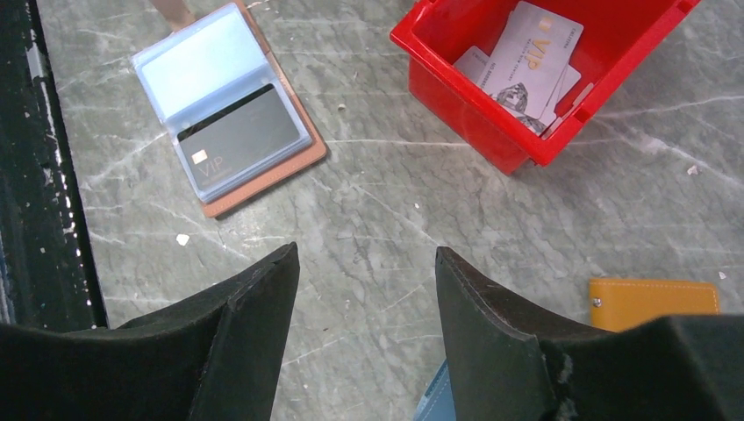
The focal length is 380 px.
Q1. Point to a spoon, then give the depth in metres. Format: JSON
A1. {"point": null, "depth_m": null}

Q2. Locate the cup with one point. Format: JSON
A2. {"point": null}

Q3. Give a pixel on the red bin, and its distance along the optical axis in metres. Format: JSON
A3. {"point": [475, 105], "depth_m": 0.215}

